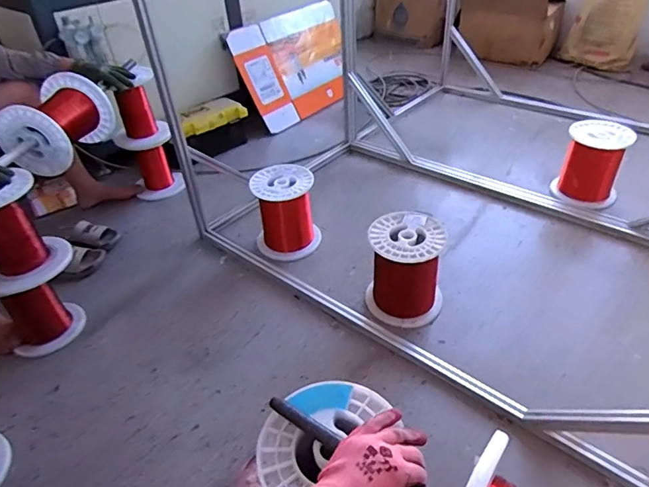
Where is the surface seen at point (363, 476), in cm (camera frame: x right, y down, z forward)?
(3.8, 23.0, 45.2)

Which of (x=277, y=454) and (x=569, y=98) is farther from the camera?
(x=569, y=98)

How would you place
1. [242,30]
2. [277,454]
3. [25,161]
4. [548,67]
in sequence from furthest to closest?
[548,67] > [242,30] > [25,161] > [277,454]

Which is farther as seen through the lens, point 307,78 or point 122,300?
point 307,78

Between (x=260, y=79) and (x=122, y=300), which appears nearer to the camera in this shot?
(x=122, y=300)

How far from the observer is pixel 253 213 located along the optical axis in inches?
63.45

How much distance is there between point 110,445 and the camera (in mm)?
1011

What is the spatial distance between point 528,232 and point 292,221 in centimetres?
77.0

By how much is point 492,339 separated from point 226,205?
37.44 inches

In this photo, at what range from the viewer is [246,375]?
3.697 ft

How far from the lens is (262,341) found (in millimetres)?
1206

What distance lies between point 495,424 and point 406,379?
208 millimetres

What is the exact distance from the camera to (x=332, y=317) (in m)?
1.25

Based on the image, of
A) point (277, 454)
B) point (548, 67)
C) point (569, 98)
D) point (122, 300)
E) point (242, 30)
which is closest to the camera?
point (277, 454)

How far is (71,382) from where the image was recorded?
113.9cm

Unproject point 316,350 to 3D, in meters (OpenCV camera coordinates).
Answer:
(-0.020, 0.270, 1.160)

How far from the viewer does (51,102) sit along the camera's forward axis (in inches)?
52.36

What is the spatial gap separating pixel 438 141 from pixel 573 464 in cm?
136.1

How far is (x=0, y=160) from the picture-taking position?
1.12m

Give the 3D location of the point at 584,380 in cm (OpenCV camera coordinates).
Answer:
(59.8, 31.6, 105.4)

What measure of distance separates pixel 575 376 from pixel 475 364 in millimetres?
222

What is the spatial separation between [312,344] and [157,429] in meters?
0.41

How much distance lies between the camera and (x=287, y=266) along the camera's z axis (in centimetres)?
143.5
